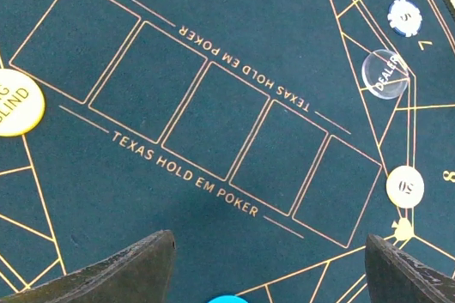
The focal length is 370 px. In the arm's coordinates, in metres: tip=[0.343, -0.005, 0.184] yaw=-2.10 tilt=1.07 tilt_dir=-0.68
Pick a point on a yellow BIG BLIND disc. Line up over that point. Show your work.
Yellow BIG BLIND disc: at (4, 106)
Going straight down, the gripper lands at: (223, 249)
Error right in the picture ~ -0.165 m
Error up in the picture ~ 0.103 m
Picture right, in the arm's axes = (cos(yaw), sin(yaw)) = (cos(-2.10), sin(-2.10)) = (-0.505, -0.863)
Picture up, in the arm's axes = (-sin(yaw), cos(yaw)) = (0.863, -0.505)
Move = error right * picture right + error up * picture up = -0.165 * (-0.505, -0.863) + 0.103 * (0.863, -0.505) = (0.172, 0.090) m
Goal = tip + move = (0.343, -0.005) + (0.172, 0.090) = (0.515, 0.085) m
Length of the move = sqrt(0.172**2 + 0.090**2) = 0.194 m
Lined up before the move (within 0.02 m)? 0.194 >= 0.02, so no
